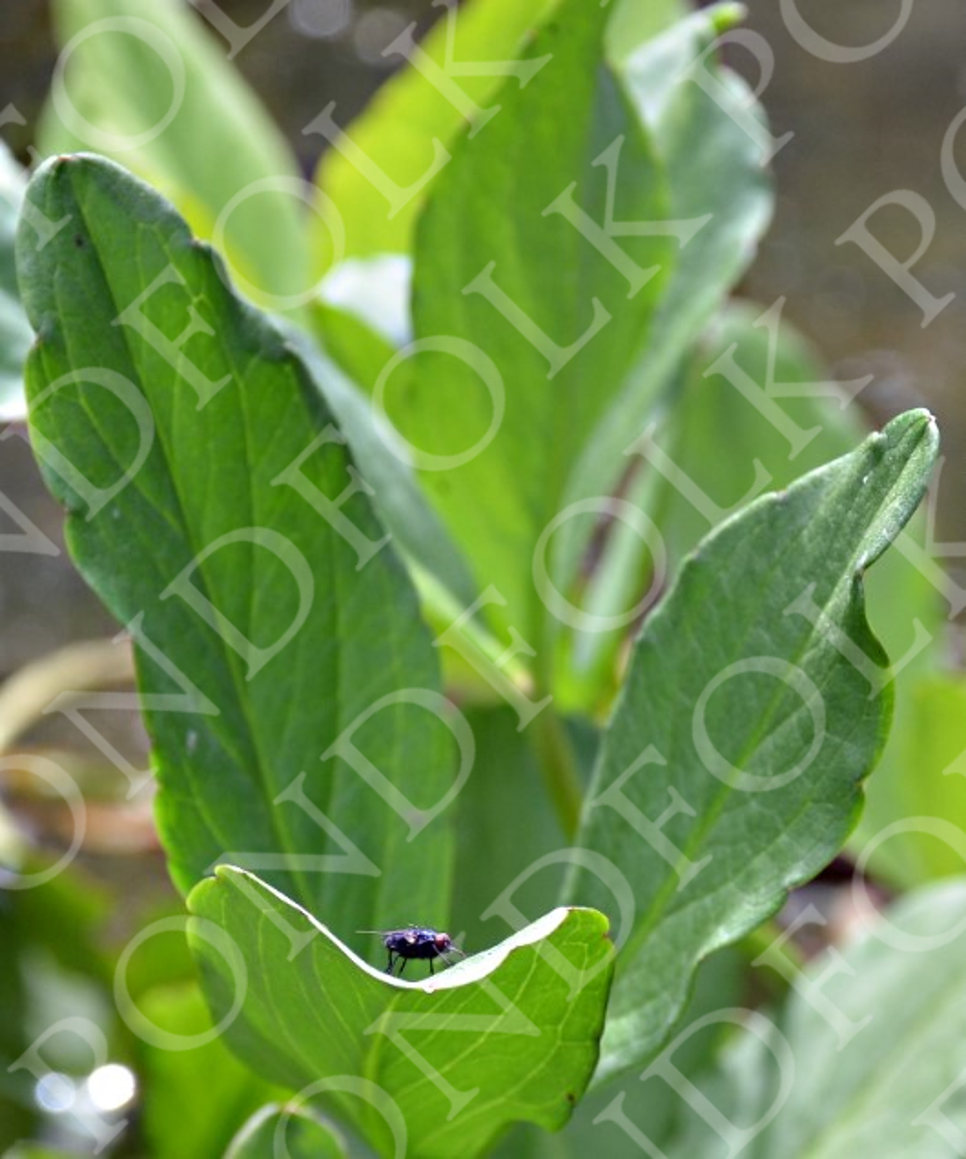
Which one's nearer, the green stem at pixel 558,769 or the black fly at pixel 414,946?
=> black fly
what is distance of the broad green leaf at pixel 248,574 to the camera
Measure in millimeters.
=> 203
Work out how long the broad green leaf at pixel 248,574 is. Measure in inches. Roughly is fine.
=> 3
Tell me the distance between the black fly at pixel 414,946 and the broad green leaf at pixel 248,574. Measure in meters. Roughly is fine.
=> 0.04
